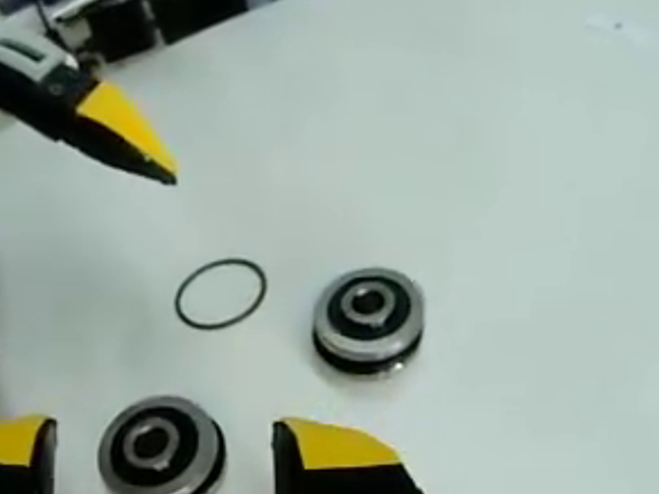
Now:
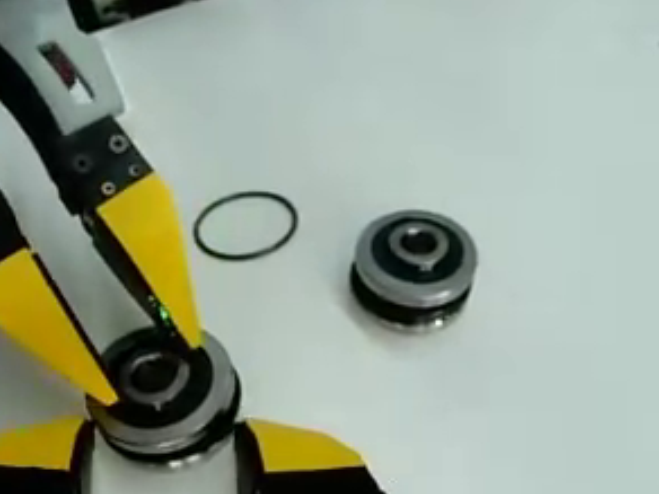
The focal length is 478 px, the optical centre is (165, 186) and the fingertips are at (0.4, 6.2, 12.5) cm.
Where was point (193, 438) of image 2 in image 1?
[194, 484]
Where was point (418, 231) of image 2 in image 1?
[367, 291]
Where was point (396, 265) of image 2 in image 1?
[349, 326]
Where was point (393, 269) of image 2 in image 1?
[348, 330]
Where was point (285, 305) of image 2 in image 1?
[259, 366]
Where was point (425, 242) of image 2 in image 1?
[373, 301]
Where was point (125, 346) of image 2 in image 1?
[125, 419]
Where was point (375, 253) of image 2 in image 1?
[331, 317]
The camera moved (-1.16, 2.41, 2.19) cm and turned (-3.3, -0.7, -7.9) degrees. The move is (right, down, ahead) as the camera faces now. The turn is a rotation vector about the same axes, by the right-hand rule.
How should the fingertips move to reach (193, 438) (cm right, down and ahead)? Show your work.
Same point in image 1: (194, 484)
Lens distortion: too large to triangulate
Estimated depth ≈ 11.0 cm
Right of the camera ≈ 0.7 cm
Down from the camera ≈ 6.4 cm
Offset = (right, down, depth) - fingertips = (0.7, 6.4, 11.0) - (0.4, 6.2, 12.5) = (0.3, 0.2, -1.5) cm
Between the fingers? yes
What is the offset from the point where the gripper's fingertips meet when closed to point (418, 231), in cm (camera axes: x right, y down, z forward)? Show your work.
Same point in image 1: (367, 291)
Lens distortion: too large to triangulate
Estimated depth ≈ 14.1 cm
Right of the camera ≈ 8.3 cm
Down from the camera ≈ 1.5 cm
Offset = (right, down, depth) - fingertips = (8.3, 1.5, 14.1) - (0.4, 6.2, 12.5) = (7.9, -4.7, 1.6) cm
Between the fingers? no
